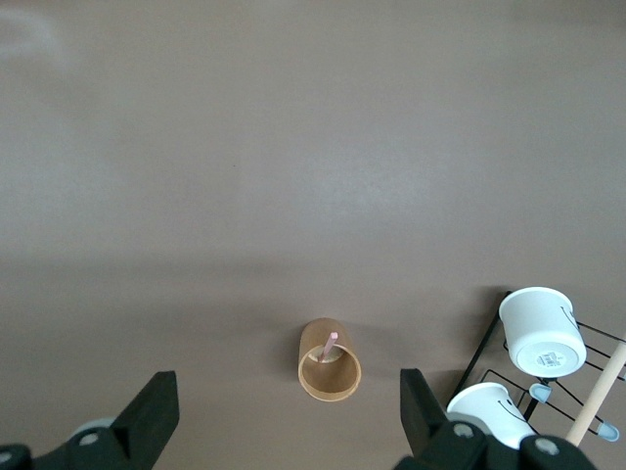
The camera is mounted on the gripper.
the wooden cylinder at (331, 379) vertical offset from gripper line, end-effector frame	19.1cm down
the wooden cylinder at (331, 379) L/R of the jaws	right
fingertip approach offset of the wooden cylinder at (331, 379)	36.4cm
